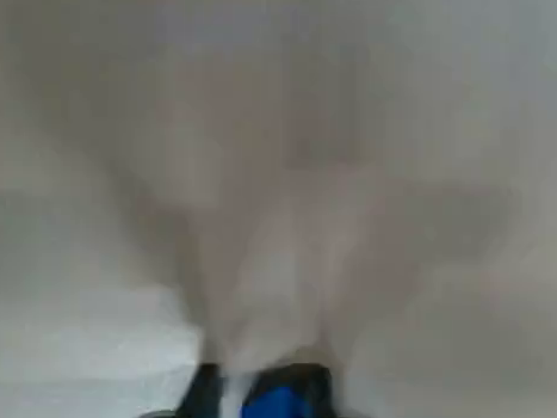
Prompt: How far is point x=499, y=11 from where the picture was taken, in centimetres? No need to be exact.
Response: The camera is 11 cm from point x=499, y=11.

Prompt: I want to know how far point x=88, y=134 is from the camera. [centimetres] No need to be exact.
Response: Its depth is about 12 cm.

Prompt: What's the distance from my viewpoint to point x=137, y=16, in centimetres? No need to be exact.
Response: Maybe 11 cm.

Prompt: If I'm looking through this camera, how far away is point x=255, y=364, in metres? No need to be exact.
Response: Depth: 0.15 m.

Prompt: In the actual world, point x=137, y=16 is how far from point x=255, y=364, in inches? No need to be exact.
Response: About 4 in.

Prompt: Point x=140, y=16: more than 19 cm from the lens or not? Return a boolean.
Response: False

